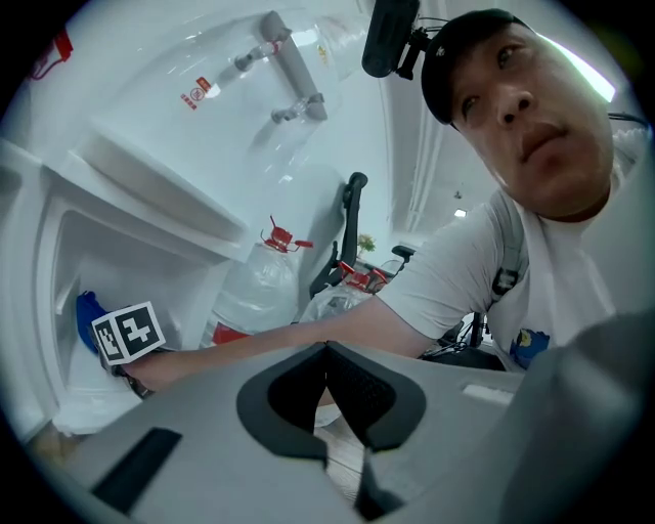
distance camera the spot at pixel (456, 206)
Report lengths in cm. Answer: 302.5
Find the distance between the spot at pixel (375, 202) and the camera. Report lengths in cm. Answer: 184.3
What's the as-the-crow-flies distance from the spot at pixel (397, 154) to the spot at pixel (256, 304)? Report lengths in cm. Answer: 285.0
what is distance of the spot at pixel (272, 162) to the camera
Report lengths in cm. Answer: 23.7
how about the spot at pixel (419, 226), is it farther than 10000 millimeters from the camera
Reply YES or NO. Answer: NO
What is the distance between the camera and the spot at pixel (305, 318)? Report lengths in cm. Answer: 48.0
